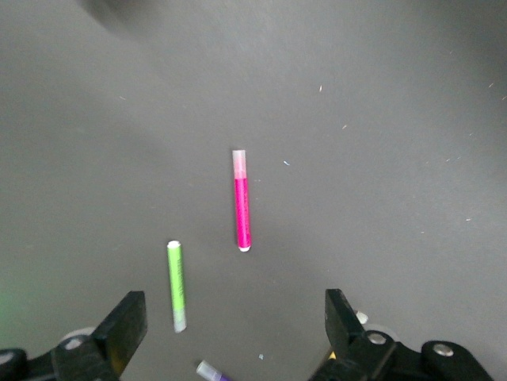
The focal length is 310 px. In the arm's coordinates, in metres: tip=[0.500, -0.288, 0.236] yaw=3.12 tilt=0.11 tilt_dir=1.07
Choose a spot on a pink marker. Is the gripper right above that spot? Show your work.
Pink marker: pixel (242, 201)
Spot straight below the gripper: (257, 207)
Gap right in the image: about -0.019 m
Gap up in the image: about 0.012 m
Image right, in the arm's axes = (cos(yaw), sin(yaw)) = (cos(3.12), sin(3.12)) = (-1.000, 0.022)
Image up, in the arm's axes = (-sin(yaw), cos(yaw)) = (-0.022, -1.000)
Move = gap right * image right + gap up * image up = -0.019 * (-1.000, 0.022) + 0.012 * (-0.022, -1.000) = (0.019, -0.012) m
Goal = tip + move = (0.500, -0.288) + (0.019, -0.012) = (0.519, -0.300) m
Length of the move = sqrt(0.019^2 + (-0.012)^2) = 0.022 m
Lined up (within 0.02 m)? 0.022 >= 0.02, so no
